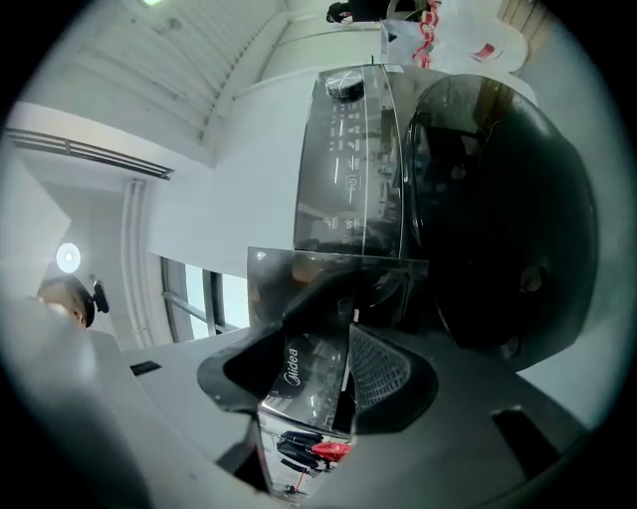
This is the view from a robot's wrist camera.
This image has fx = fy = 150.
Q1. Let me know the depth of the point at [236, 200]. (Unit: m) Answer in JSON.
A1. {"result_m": 1.29}

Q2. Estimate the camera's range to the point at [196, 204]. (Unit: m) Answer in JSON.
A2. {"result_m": 1.46}

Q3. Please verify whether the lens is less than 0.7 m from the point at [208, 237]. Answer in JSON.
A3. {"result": false}

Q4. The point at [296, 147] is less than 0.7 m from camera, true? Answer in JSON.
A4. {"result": false}

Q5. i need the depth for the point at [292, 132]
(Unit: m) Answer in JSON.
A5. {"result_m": 1.13}

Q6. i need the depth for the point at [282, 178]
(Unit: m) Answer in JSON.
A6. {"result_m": 1.16}

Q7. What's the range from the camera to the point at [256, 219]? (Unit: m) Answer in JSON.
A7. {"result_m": 1.24}

